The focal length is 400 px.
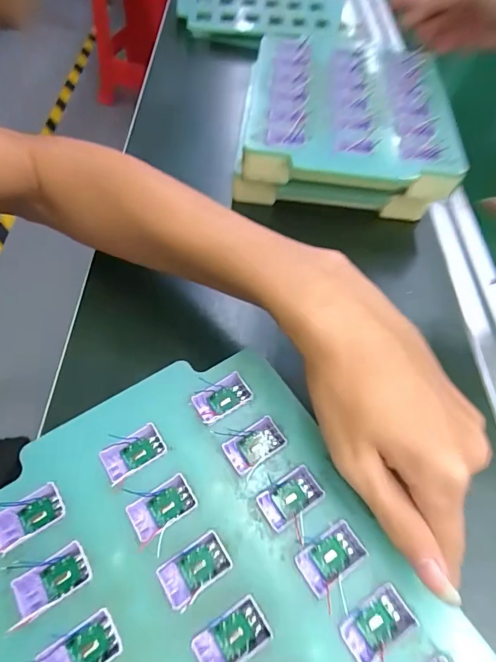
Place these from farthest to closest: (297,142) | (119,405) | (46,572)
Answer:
(297,142) > (119,405) > (46,572)

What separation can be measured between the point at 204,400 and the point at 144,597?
9.9cm

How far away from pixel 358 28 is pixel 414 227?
381 mm

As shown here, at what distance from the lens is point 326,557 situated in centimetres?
19.4

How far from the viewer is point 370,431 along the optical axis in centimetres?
16.9

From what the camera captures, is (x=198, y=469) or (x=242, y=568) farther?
(x=198, y=469)

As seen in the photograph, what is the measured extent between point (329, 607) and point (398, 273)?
1.074 ft

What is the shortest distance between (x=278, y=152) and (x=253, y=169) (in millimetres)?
26

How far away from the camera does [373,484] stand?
0.568 ft

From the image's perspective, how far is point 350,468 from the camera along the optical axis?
177 millimetres

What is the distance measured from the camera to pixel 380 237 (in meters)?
0.399

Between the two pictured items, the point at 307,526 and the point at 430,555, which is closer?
the point at 430,555

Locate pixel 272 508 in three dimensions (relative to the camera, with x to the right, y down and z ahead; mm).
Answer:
(13, 92, 206)

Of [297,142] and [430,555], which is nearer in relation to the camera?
[430,555]

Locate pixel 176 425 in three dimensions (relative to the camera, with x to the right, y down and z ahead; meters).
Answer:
(-0.039, 0.052, 0.222)

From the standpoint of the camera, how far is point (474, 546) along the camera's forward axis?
24.7cm

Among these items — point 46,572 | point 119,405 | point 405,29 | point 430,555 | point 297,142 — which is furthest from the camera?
point 405,29

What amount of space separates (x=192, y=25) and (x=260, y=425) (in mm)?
537

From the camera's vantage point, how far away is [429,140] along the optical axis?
1.089 ft

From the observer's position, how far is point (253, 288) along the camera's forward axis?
20.9 centimetres

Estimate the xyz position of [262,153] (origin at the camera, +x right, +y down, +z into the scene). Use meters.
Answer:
(0.012, -0.140, 0.322)

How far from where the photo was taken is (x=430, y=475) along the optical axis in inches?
6.34

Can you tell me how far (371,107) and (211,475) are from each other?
32.9cm
